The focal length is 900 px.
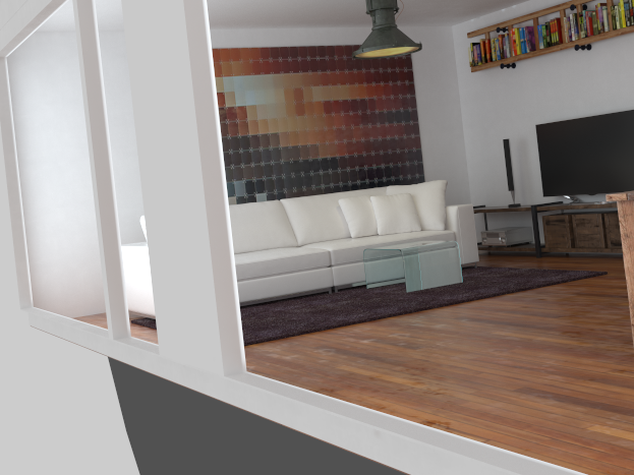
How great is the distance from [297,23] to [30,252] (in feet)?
10.9

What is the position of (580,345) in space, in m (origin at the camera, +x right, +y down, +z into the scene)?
(1.30, 0.53, 4.53)

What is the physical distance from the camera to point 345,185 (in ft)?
30.2

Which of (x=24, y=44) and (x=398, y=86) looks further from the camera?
(x=398, y=86)

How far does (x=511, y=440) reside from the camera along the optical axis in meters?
3.11

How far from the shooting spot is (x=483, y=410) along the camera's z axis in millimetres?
3525

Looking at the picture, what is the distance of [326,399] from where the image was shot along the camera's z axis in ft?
10.6

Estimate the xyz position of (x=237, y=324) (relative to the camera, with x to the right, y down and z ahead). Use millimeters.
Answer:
(-338, 371, 3858)

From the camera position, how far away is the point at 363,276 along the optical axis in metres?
7.62

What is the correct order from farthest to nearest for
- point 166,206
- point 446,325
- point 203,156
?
point 446,325 → point 166,206 → point 203,156

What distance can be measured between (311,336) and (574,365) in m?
1.91

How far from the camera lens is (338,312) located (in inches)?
250

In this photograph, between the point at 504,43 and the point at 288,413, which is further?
the point at 504,43

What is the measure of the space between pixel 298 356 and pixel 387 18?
339 centimetres

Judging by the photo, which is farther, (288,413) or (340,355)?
(340,355)

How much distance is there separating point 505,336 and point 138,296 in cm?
318

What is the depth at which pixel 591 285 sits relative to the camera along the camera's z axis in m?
6.54

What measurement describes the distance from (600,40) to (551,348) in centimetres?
436

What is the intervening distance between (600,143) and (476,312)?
2997 mm

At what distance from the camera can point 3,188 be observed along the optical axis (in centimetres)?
900

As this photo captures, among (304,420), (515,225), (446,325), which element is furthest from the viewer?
(515,225)

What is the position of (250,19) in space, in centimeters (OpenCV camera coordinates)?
(-61, -201, 822)

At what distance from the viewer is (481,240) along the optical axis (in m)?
9.96
